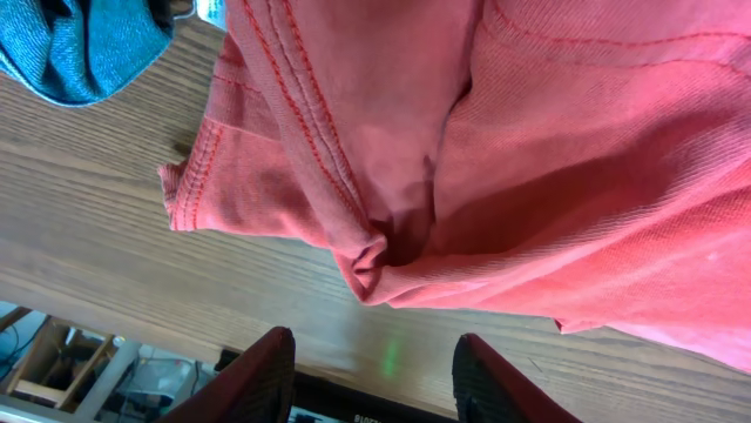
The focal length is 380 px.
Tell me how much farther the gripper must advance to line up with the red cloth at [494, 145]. 3.8 centimeters
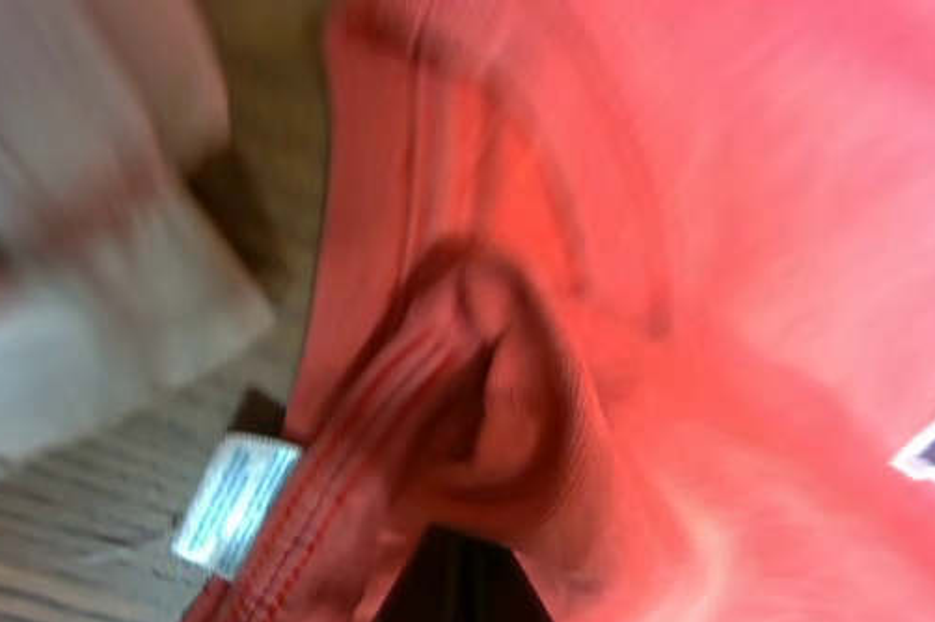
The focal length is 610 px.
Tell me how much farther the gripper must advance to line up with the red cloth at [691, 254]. 4.0 centimeters
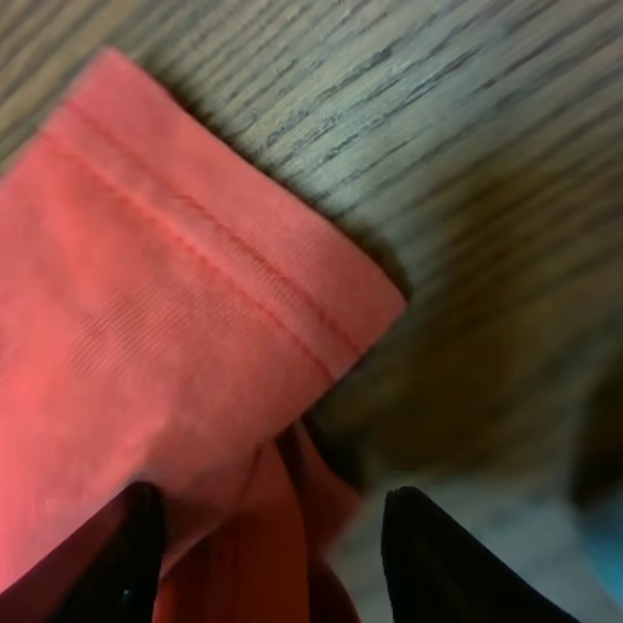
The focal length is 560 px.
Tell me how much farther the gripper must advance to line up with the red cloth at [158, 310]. 2.5 centimeters
